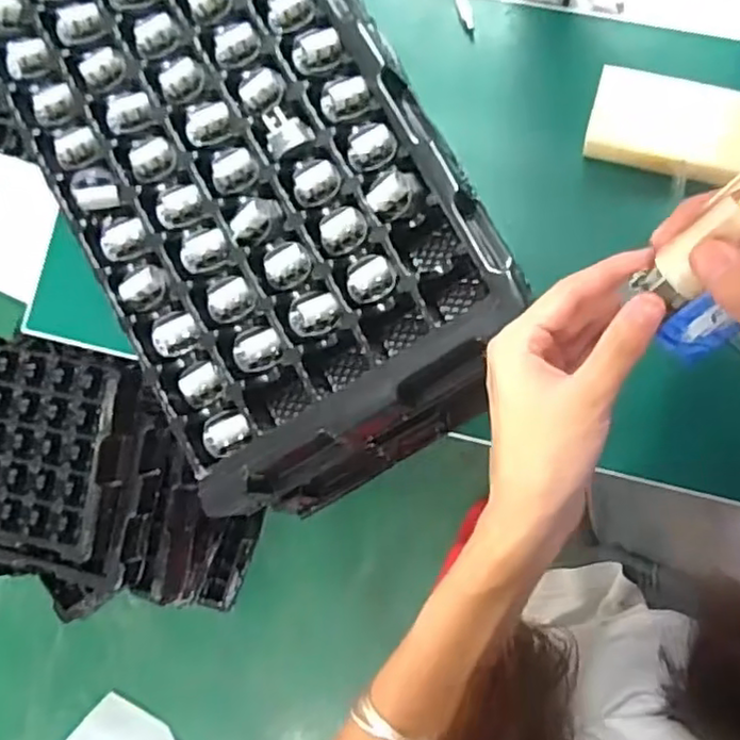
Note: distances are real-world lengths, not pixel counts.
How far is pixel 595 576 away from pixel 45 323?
0.446 m

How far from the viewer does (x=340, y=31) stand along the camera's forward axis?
1.313 ft

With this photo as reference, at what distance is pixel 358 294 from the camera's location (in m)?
0.385

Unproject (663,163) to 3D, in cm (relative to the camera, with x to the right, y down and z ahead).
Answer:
(18.7, -13.0, 41.5)

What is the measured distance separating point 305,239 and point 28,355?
50.9 centimetres

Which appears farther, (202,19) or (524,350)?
(202,19)

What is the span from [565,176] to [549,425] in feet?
0.746

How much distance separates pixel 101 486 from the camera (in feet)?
2.501

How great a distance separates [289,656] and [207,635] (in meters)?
0.147

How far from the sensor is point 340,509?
1.149 meters

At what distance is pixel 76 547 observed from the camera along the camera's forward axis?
0.753 meters

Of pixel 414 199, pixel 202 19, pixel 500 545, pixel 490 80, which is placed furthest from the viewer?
pixel 490 80

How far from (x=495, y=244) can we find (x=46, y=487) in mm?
596

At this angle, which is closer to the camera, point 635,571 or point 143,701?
point 635,571

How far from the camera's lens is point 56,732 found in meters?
1.257

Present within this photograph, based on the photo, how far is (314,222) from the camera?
1.304 ft

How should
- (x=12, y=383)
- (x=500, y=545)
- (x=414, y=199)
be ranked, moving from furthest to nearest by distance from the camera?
1. (x=12, y=383)
2. (x=414, y=199)
3. (x=500, y=545)

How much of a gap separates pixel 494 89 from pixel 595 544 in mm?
360

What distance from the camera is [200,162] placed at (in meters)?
0.416

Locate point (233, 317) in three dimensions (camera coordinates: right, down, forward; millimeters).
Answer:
(-72, -29, 405)

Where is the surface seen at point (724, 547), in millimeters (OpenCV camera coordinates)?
(264, 132, 475)

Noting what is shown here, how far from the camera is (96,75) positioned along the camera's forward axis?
0.437m

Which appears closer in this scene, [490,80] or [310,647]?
[490,80]
